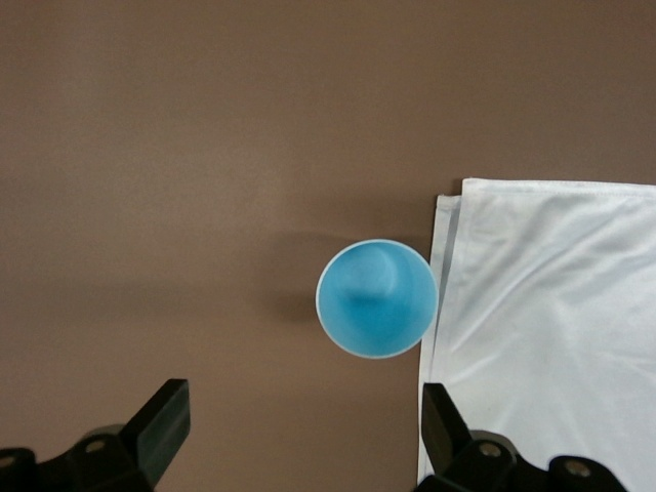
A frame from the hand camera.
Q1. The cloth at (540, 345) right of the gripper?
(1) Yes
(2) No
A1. 1

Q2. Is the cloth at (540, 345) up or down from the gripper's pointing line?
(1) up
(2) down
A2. 2

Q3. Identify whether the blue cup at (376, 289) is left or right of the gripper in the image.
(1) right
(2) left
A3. 1

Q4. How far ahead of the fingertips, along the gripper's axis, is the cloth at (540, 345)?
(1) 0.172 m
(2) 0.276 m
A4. 1

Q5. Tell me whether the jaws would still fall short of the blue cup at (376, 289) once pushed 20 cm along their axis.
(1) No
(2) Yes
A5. 1

